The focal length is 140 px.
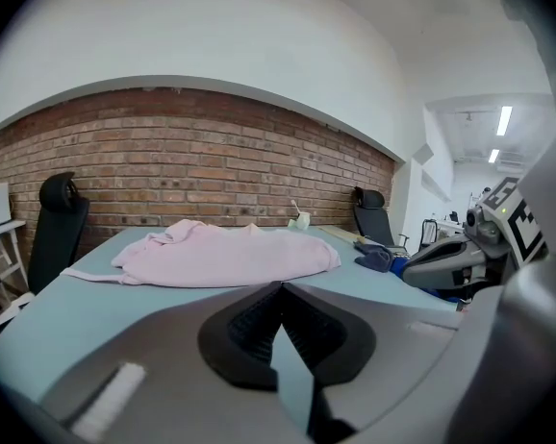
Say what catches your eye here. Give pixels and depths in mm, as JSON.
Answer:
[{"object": "pink garment", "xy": [228, 257], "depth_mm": 404}]

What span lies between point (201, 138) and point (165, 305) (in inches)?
26.65

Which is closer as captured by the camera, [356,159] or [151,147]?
[151,147]

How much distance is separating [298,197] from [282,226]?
201 millimetres

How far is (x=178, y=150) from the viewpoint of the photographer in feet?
1.796

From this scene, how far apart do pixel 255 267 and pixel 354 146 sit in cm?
113.3

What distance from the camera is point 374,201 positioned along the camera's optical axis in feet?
3.188

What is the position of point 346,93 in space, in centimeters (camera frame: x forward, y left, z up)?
(67.1, -43.8, 80.9)

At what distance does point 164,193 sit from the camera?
56.8 cm

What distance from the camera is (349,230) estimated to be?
113.0cm

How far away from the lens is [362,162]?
40.80 inches

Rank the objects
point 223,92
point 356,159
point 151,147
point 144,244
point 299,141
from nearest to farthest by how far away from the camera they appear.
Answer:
1. point 144,244
2. point 151,147
3. point 223,92
4. point 299,141
5. point 356,159

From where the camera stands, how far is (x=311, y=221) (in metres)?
0.940

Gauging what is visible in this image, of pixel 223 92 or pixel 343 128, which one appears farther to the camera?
pixel 343 128

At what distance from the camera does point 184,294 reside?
0.795 feet

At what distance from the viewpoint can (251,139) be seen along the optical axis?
0.671 metres

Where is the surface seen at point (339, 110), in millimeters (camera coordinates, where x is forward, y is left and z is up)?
(680, -362, 659)

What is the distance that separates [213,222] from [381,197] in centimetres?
122.8
